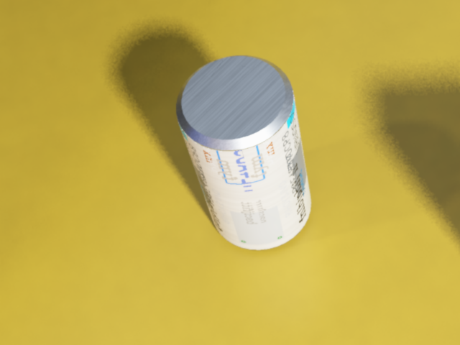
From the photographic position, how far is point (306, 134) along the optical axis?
2.056 feet

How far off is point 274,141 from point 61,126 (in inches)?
9.05

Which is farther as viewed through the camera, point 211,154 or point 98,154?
point 98,154

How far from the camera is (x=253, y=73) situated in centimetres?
50.5

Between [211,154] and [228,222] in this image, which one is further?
[228,222]

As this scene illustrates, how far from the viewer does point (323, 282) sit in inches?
22.19

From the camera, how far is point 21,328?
58.0 cm

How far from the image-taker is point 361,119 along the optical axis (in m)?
0.626

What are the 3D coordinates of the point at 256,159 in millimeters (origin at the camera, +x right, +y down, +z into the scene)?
(14, -7, 494)

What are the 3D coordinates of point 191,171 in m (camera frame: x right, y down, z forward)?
(-0.027, -0.001, 0.625)

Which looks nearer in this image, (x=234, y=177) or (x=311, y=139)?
(x=234, y=177)

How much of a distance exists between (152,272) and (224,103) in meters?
0.145

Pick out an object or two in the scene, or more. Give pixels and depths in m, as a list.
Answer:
- can (246, 149): 0.485 m

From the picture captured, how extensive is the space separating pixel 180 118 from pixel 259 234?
0.337 ft

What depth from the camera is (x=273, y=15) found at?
69.1cm

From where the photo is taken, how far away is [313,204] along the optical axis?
1.952 feet

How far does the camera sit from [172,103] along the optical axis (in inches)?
26.00

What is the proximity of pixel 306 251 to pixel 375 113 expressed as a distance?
0.383 ft
